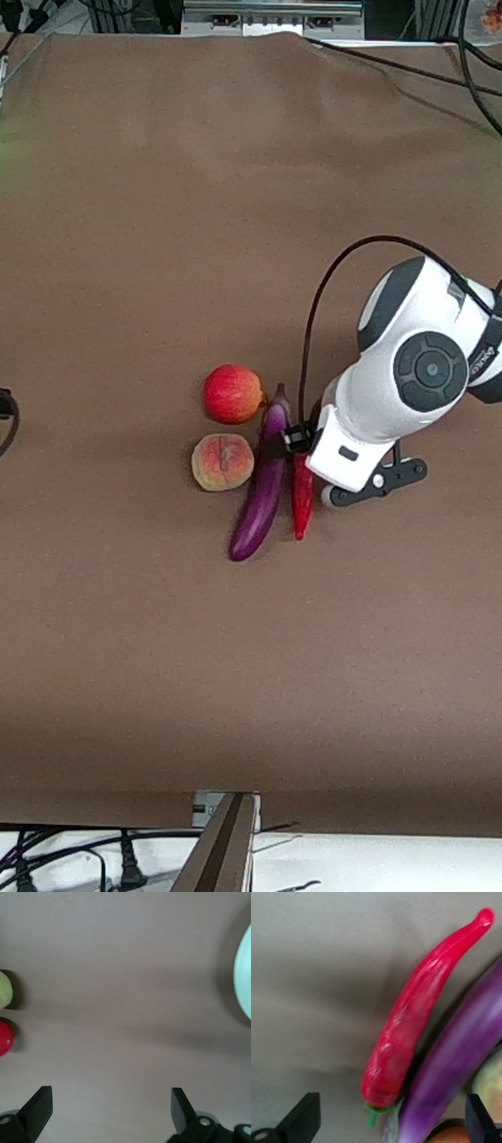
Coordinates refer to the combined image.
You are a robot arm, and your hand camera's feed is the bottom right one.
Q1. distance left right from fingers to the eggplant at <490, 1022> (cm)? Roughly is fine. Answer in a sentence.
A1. Lining my fingers up with the eggplant at <490, 1022> takes a sideways move of 6 centimetres to the right.

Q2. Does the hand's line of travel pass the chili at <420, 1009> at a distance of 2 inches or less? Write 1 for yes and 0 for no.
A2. 0

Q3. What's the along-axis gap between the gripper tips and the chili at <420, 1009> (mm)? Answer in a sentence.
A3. Looking down the gripper's axis, the fingertips are behind the chili at <420, 1009> by 12 millimetres.

